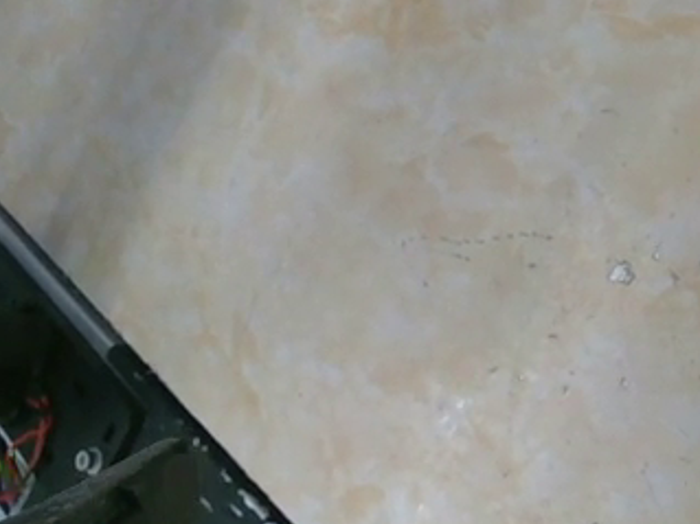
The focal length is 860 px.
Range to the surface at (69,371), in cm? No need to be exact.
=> About 46 centimetres
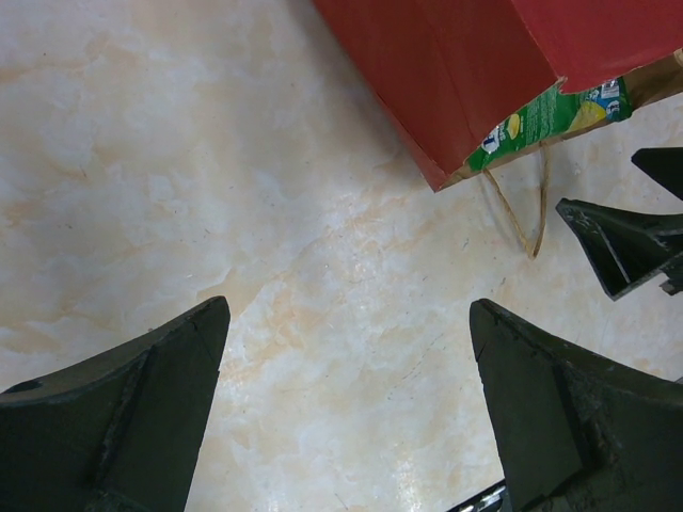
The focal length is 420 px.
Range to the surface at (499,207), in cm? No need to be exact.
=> About 35 centimetres
